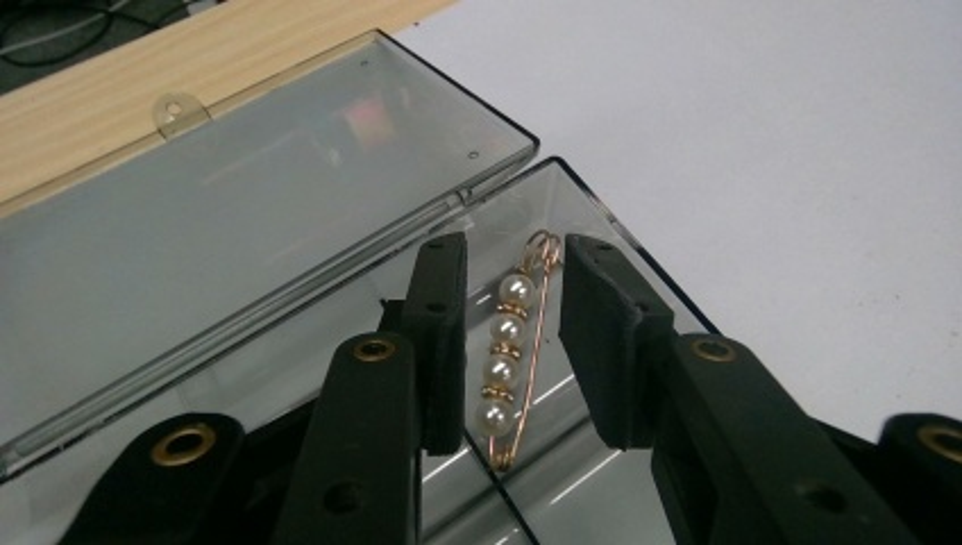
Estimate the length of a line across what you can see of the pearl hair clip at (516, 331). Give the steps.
True size ≈ 7.4 cm
Edges: (490, 464), (536, 233)
Size in pixels = √((536 − 490)² + (464 − 233)²) = 236 px
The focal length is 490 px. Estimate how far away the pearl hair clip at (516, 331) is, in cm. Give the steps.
Depth = focal length × true size ÷ size in pixels = 490 × 7.4 ÷ 236 = 15.4 cm
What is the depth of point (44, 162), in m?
0.224
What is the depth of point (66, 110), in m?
0.236
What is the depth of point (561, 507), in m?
0.138
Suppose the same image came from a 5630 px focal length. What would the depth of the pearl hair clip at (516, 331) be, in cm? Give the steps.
Depth = focal length × true size ÷ size in pixels = 5630 × 7.4 ÷ 236 = 176.5 cm
